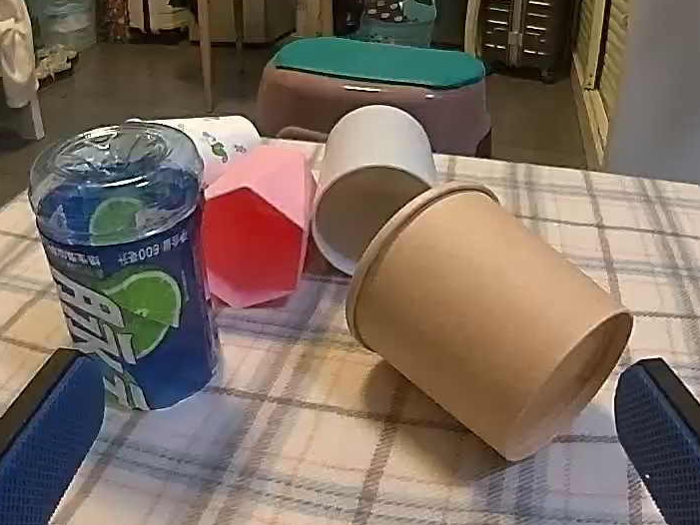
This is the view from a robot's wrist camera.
1. Seen through the back of a slide of this image, which side holds the brown paper cup at pixel (470, 303), left or right?
left
2. Does reaching the brown paper cup at pixel (470, 303) with the camera take a longer move than reaching the white cup at pixel (375, 164)?
no
3. If someone looks at a mirrored copy of this photo, which side, right or left, should they search for the brown paper cup at pixel (470, 303)?
left
